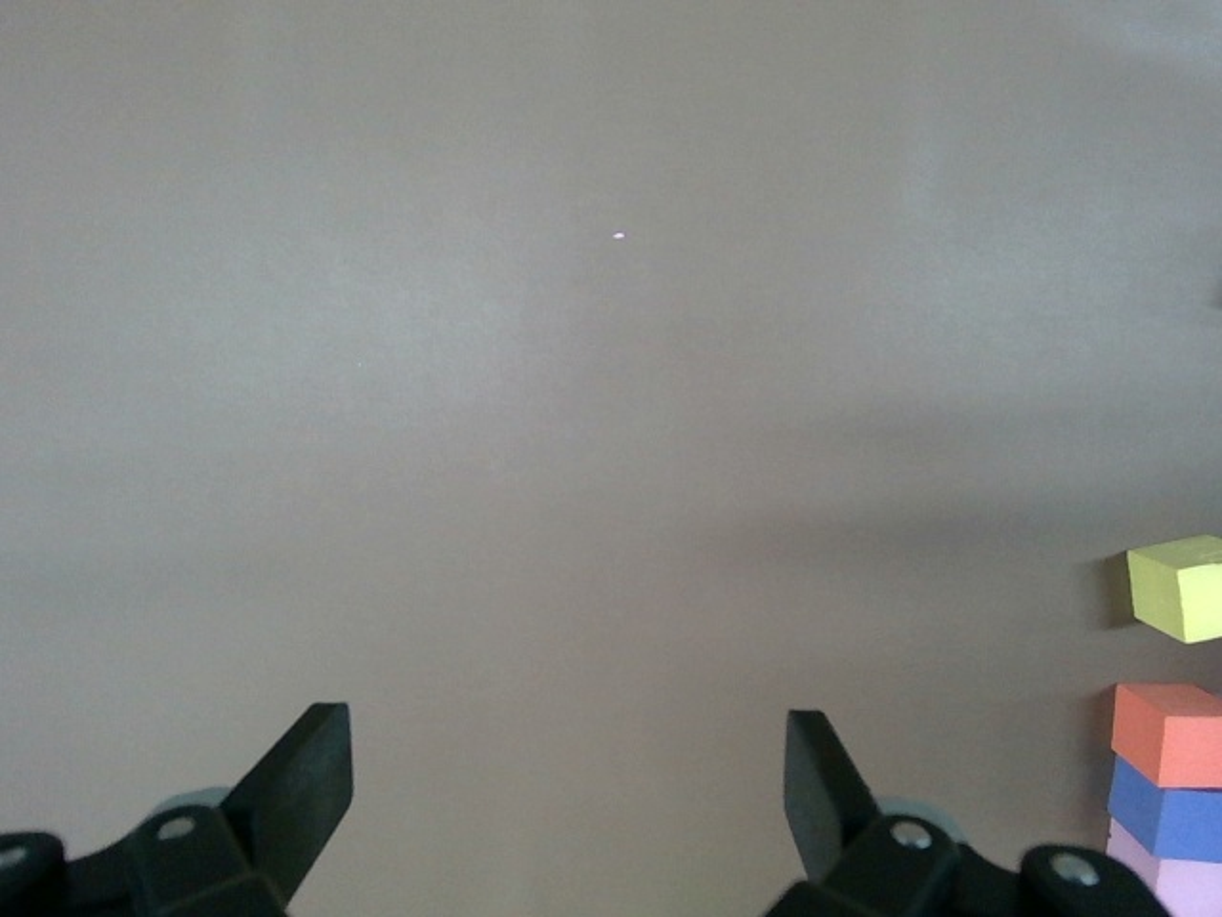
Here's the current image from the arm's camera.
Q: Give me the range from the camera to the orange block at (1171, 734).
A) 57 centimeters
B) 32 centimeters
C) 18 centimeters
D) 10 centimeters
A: A
